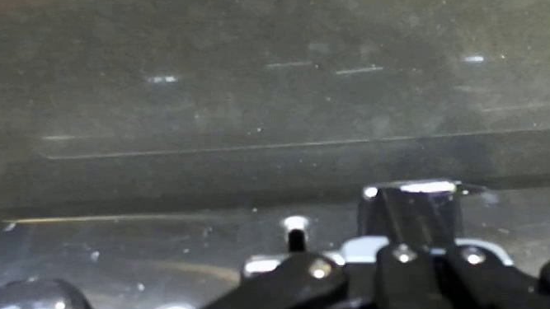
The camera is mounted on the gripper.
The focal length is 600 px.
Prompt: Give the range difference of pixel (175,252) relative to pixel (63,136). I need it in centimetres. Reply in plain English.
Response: Roughly -5.1 cm.

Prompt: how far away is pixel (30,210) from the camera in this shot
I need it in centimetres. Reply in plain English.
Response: Depth: 24.6 cm.

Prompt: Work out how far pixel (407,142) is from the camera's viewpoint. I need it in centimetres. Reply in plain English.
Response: It's about 24.0 cm away.

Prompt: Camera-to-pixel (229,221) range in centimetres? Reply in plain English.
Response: Roughly 20.1 cm.

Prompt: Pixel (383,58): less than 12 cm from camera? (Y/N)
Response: N

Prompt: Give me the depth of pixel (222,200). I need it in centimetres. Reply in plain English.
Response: That's 25.1 cm.

